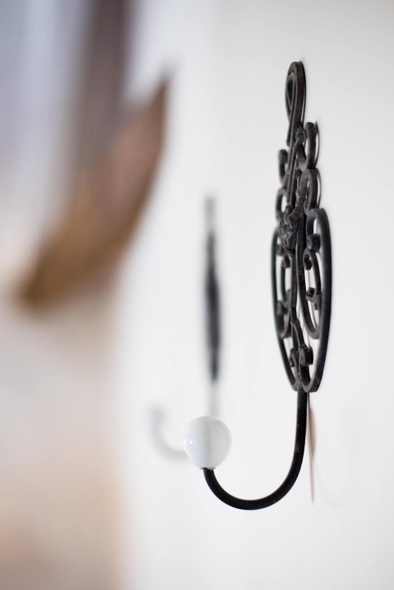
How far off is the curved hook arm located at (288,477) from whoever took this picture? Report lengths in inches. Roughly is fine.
I'd estimate 15 inches.

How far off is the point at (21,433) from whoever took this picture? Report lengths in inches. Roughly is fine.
I'd estimate 23 inches.

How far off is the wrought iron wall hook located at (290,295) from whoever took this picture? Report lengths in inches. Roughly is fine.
I'd estimate 17 inches.

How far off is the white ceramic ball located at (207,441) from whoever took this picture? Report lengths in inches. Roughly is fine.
I'd estimate 15 inches.

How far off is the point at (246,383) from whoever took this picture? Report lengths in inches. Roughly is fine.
I'd estimate 21 inches.

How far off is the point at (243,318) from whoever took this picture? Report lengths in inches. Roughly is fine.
I'd estimate 22 inches.

